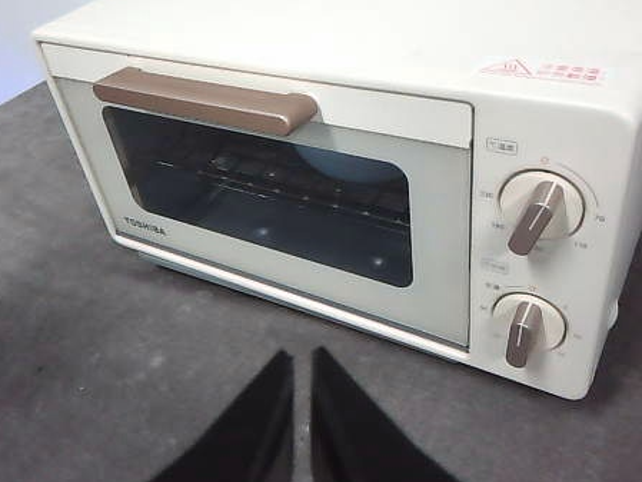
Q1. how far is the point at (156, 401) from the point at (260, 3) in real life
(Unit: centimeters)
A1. 26.4 cm

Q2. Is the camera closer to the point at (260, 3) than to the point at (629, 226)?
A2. No

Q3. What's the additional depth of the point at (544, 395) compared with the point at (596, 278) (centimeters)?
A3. 9.5 cm

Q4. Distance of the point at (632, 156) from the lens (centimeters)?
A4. 25.8 cm

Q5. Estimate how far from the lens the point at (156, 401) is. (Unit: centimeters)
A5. 42.3 cm

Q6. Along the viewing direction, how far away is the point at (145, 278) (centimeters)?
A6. 52.2 cm

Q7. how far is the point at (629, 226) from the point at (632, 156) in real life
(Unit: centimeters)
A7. 8.0 cm

